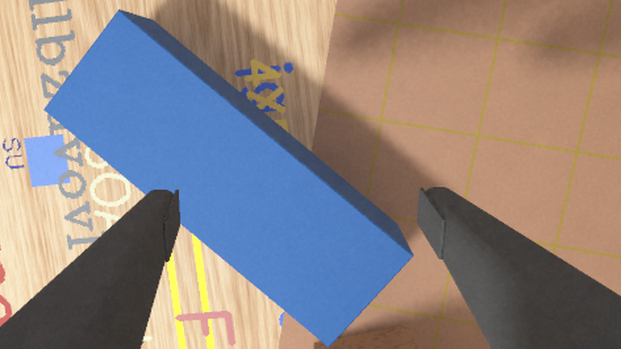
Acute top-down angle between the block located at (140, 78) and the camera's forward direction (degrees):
53°
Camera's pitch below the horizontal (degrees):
79°
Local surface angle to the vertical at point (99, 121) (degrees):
90°
